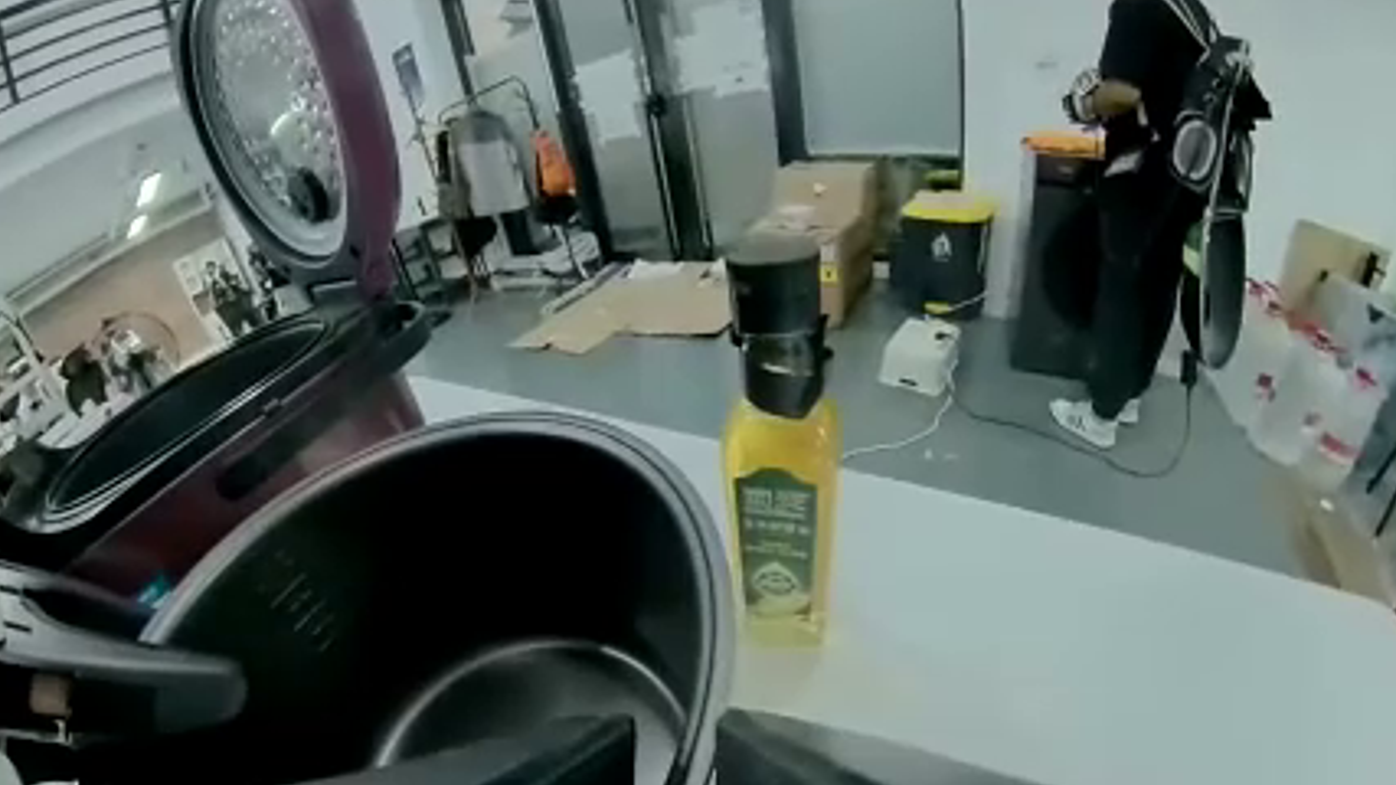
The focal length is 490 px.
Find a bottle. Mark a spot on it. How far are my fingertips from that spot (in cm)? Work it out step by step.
Where the fingertips would meet: pixel (648, 698), depth ≈ 10.7 cm
Bottle: pixel (786, 426), depth ≈ 18.2 cm
Ahead = object depth - fingertip depth = 18.2 - 10.7 = 7.5 cm
Right of the fingertips ≈ 4.7 cm
Down from the fingertips ≈ -6.8 cm
Total distance = sqrt(ahead^2 + right^2 + down^2) = sqrt(7.5^2 + 4.7^2 + (-6.8)^2) = 11.2 cm
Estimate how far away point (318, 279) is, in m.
0.333
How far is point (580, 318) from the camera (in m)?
2.883
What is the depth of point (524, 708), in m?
0.195
